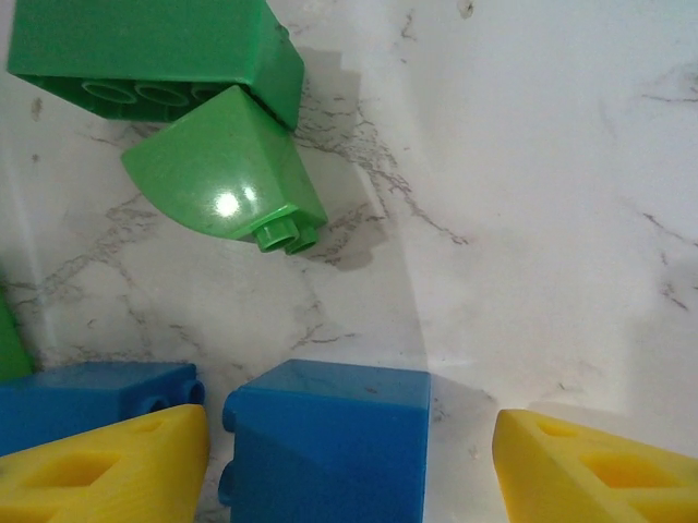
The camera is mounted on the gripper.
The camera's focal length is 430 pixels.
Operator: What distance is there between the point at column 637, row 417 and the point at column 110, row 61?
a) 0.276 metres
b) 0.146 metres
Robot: b) 0.146 metres
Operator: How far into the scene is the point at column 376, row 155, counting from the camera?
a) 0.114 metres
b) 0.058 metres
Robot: a) 0.114 metres
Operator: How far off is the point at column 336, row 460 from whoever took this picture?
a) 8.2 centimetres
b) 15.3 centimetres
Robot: a) 8.2 centimetres
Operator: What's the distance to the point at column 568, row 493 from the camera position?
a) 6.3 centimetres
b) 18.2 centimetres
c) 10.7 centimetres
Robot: a) 6.3 centimetres
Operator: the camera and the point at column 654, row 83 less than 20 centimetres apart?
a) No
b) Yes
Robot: b) Yes
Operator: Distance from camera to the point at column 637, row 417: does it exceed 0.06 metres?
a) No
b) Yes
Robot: b) Yes
